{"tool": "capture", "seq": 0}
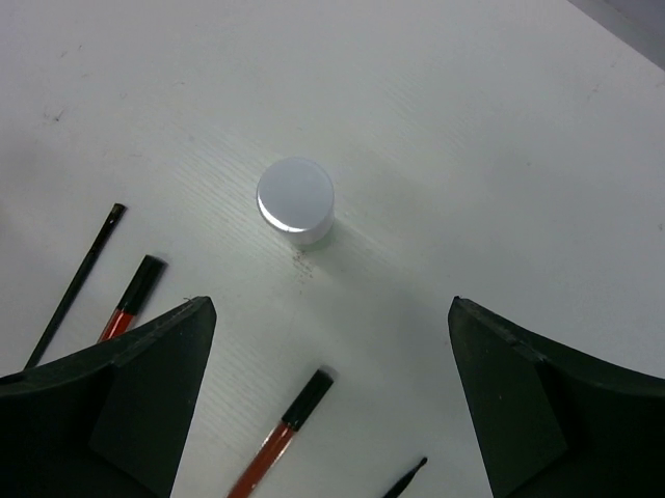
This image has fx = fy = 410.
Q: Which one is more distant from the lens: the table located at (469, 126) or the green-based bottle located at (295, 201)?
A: the table
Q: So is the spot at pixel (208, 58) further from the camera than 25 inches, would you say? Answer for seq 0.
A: no
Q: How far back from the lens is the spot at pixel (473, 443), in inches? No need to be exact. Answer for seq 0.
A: roughly 10 inches
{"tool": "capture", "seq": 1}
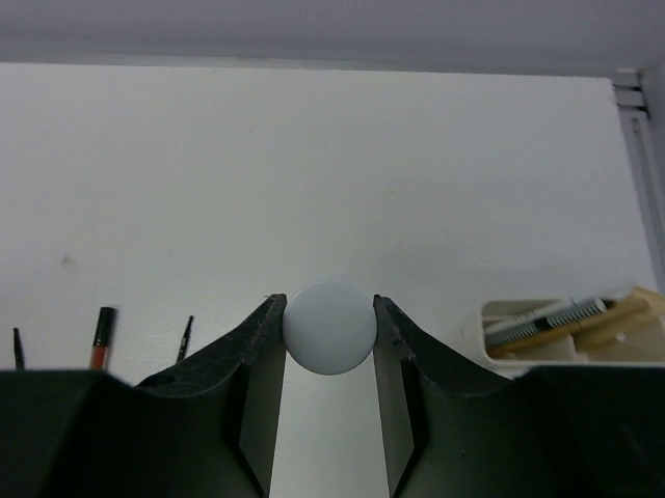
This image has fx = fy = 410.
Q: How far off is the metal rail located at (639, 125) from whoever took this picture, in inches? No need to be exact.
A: roughly 20 inches
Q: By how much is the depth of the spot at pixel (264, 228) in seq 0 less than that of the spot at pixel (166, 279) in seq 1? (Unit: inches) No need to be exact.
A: 6 inches
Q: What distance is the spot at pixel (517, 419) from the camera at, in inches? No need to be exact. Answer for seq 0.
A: roughly 4 inches
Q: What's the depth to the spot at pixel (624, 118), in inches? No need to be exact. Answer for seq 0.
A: roughly 11 inches
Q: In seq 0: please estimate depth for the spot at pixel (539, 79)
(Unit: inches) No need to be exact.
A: roughly 11 inches
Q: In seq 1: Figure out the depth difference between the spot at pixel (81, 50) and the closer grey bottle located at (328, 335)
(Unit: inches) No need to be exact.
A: roughly 16 inches
